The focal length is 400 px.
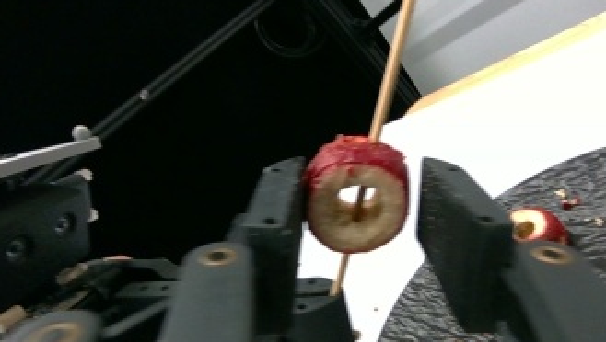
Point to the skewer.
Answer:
(396, 52)

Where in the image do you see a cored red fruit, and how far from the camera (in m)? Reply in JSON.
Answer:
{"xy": [332, 217], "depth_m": 0.100}

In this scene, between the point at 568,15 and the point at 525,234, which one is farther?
the point at 568,15

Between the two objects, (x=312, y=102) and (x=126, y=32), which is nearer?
(x=126, y=32)

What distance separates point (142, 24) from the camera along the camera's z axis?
1.310m

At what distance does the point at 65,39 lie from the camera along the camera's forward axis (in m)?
1.215

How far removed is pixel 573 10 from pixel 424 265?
1.375 metres

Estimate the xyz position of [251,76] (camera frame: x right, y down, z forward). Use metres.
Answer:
(-0.182, -0.340, 1.448)

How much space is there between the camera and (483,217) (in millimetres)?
70

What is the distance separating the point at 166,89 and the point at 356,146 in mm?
1317

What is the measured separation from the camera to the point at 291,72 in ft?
4.960

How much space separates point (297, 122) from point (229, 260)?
1.449m

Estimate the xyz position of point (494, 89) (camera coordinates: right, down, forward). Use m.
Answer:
(0.206, -0.088, 0.415)

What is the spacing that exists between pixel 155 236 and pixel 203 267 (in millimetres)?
1295

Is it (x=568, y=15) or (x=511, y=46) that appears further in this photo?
(x=511, y=46)

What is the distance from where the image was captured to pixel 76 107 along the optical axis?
1217 mm

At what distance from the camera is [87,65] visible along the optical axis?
1235 mm

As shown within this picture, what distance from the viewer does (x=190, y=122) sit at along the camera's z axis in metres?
1.348

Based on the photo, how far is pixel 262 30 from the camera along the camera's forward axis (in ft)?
4.862
